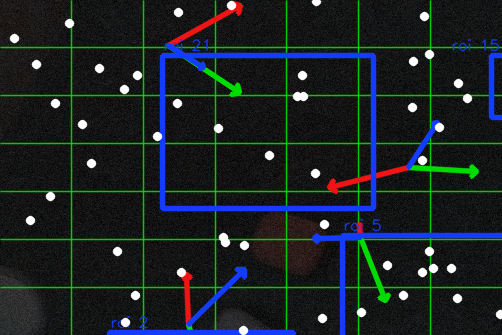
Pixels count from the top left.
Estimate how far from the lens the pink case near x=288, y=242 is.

16.6 in

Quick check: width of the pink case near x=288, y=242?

2.3 in

